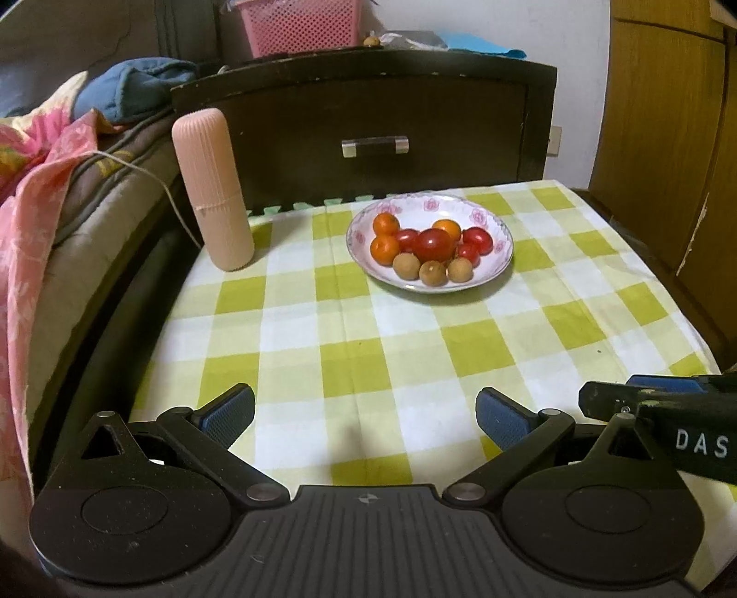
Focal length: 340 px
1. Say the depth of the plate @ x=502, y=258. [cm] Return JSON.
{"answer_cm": 33.3}
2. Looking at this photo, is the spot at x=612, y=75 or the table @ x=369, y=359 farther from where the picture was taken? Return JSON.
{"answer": "spot at x=612, y=75"}
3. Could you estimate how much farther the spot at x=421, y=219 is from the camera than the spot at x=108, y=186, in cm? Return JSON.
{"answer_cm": 14.8}
